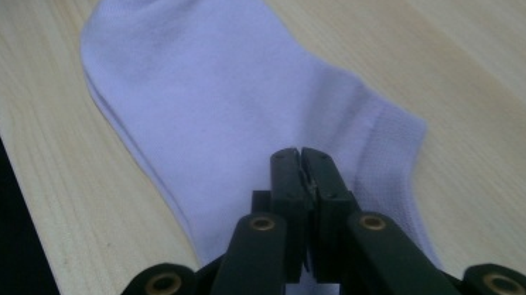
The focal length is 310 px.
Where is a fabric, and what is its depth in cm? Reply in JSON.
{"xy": [214, 95], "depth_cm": 11.5}
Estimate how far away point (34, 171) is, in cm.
12.3
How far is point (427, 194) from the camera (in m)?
0.117
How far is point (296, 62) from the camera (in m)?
0.121
